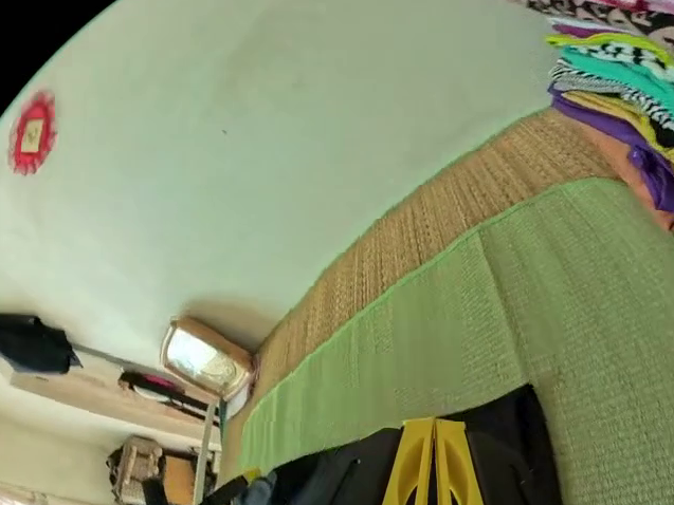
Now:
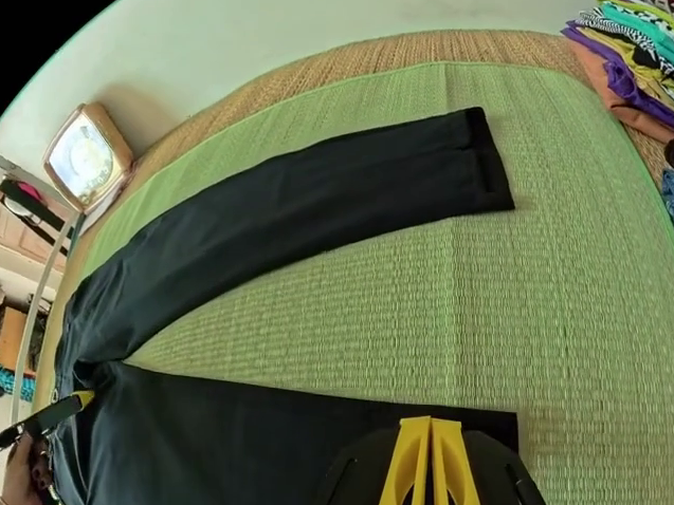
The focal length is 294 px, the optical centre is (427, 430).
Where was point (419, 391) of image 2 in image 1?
out of view
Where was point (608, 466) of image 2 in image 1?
out of view
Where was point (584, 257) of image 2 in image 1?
out of view
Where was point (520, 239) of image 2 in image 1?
out of view
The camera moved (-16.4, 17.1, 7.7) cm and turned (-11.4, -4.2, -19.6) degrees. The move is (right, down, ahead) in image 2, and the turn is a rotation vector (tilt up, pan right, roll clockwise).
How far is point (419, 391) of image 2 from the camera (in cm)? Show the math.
In image 1: out of view, so can't triangulate
Estimated depth ≈ 20.3 cm
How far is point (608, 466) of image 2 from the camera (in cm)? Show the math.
In image 1: out of view, so can't triangulate
Estimated depth ≈ 18.0 cm
